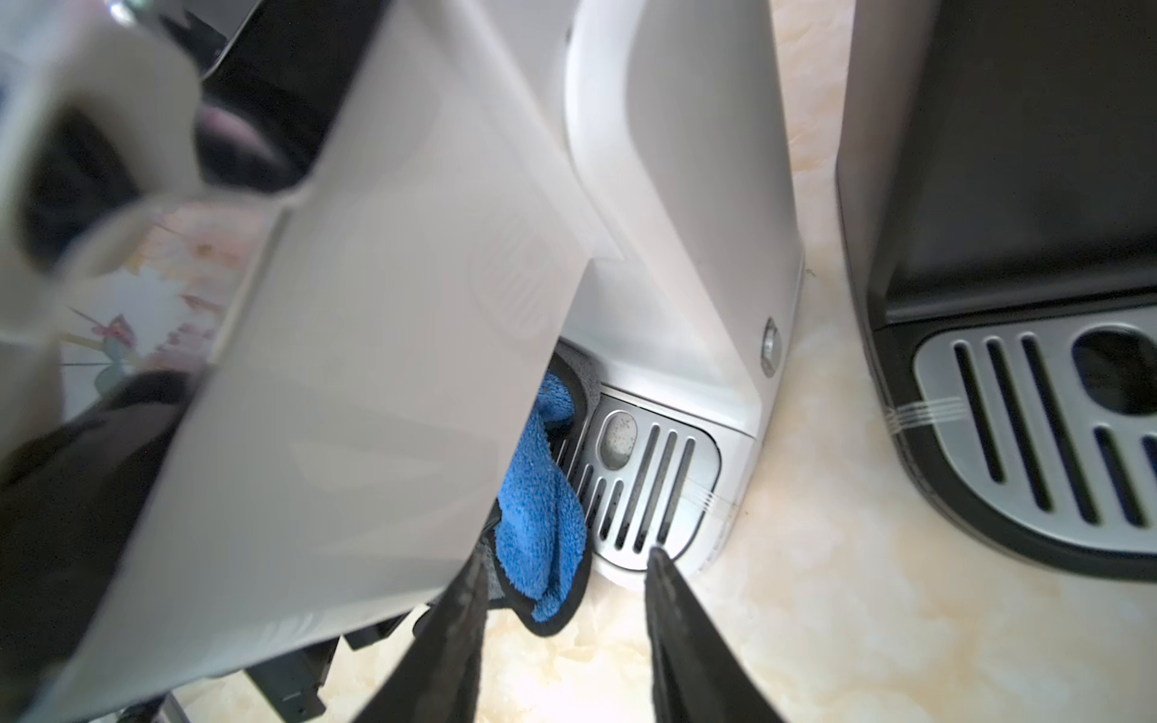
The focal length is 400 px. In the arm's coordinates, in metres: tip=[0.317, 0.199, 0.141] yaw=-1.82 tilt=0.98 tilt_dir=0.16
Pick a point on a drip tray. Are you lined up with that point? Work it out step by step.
Drip tray: at (645, 482)
Going straight down, the gripper lands at: (686, 557)
Gap right in the picture ≈ -0.016 m
Gap up in the picture ≈ 0.030 m
Picture right, in the arm's axes = (cos(yaw), sin(yaw)) = (cos(-1.82), sin(-1.82)) = (-0.247, -0.969)
Picture up, in the arm's axes = (-sin(yaw), cos(yaw)) = (0.969, -0.247)
Move = gap right × picture right + gap up × picture up = -0.016 × (-0.247, -0.969) + 0.030 × (0.969, -0.247) = (0.033, 0.008) m
Goal = tip + move = (0.317, 0.199) + (0.033, 0.008) = (0.350, 0.207) m
Length of the move = √(0.033² + 0.008²) = 0.034 m
Lined up (within 0.02 m)? 0.034 ≥ 0.02, so no
